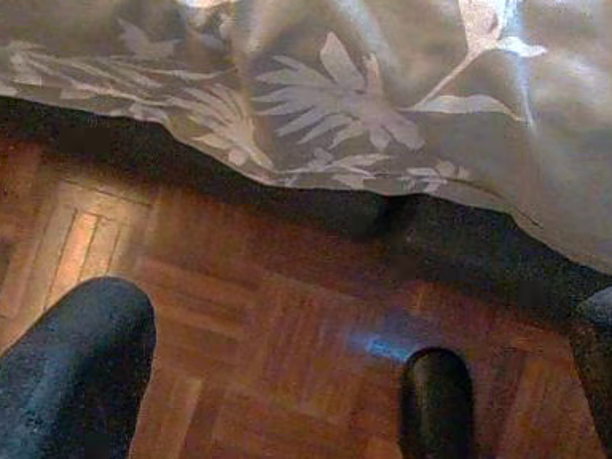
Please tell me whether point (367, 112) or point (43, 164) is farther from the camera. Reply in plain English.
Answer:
Between point (367, 112) and point (43, 164), the more distant from the lens is point (43, 164).
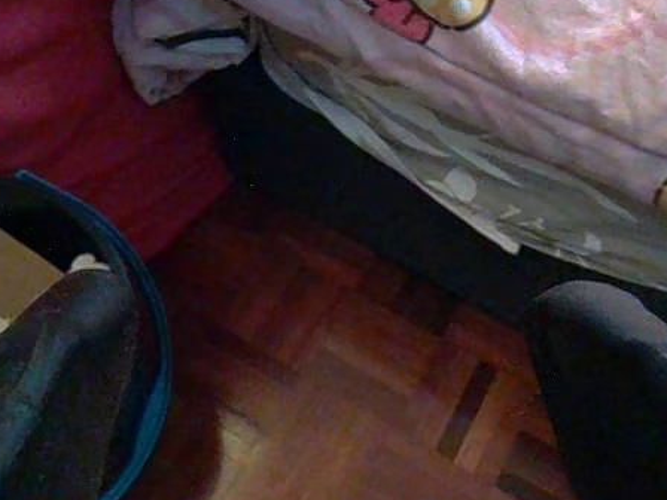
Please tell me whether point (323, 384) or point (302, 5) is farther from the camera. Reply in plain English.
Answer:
Between point (323, 384) and point (302, 5), the more distant from the lens is point (323, 384).
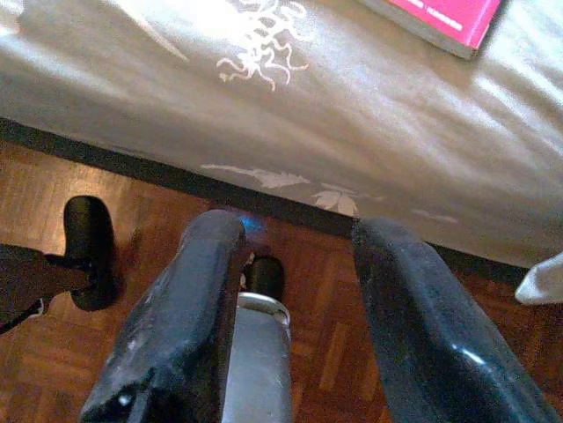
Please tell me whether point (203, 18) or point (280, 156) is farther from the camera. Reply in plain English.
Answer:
Between point (203, 18) and point (280, 156), the more distant from the lens is point (280, 156).
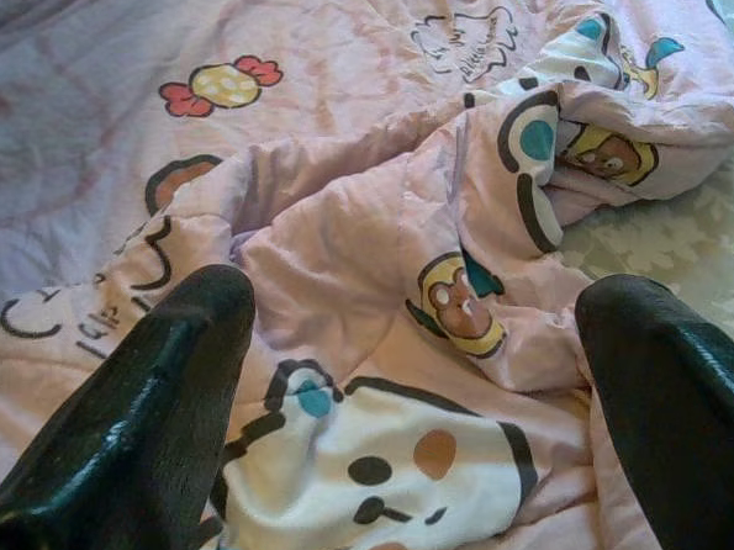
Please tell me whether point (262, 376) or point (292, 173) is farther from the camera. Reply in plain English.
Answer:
Between point (262, 376) and point (292, 173), the more distant from the lens is point (292, 173).
